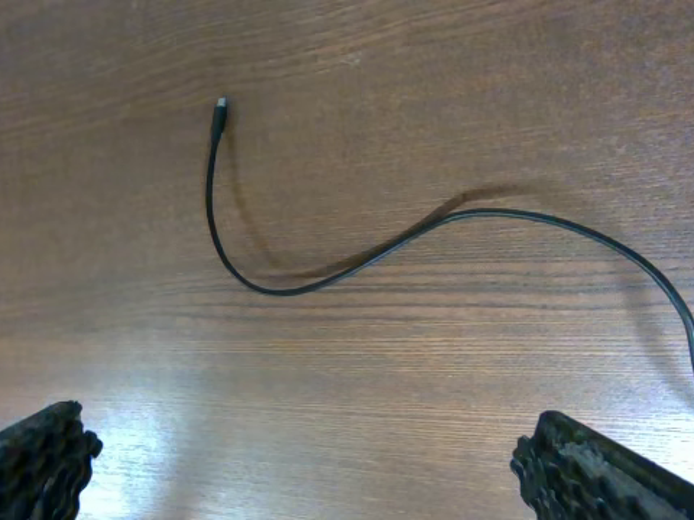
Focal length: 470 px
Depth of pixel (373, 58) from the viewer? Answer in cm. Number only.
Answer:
30.4
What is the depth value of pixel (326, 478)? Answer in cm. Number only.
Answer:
34.6
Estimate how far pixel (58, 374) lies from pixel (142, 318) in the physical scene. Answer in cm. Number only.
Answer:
11.6
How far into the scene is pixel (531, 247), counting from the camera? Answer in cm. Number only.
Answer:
29.0
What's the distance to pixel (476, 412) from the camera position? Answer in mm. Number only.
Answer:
310
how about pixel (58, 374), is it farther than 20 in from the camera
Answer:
No
